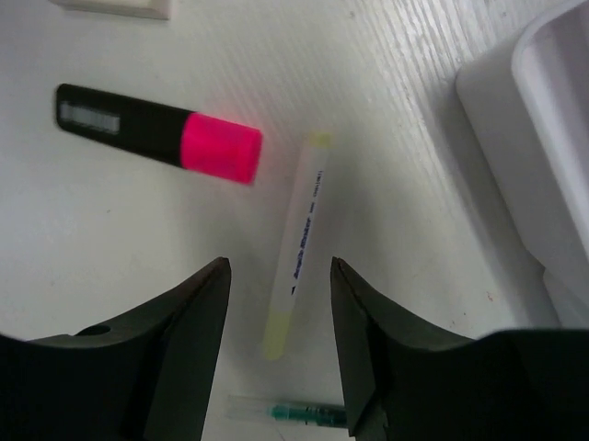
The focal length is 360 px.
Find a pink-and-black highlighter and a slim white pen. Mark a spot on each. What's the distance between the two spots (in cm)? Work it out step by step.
Pink-and-black highlighter: pixel (156, 129), depth ≈ 16.5 cm
Slim white pen: pixel (296, 246), depth ≈ 18.4 cm
Gap in the image plane ≈ 8.5 cm
Depth gap = 18.4 − 16.5 = 1.9 cm
Distance = √(gap in the image plane² + depth gap²) = √(8.5² + 1.9²) = 8.7 cm
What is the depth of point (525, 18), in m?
0.137
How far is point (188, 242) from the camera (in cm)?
19.6
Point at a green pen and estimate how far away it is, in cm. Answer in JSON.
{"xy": [294, 413], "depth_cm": 21.1}
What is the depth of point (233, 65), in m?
0.164
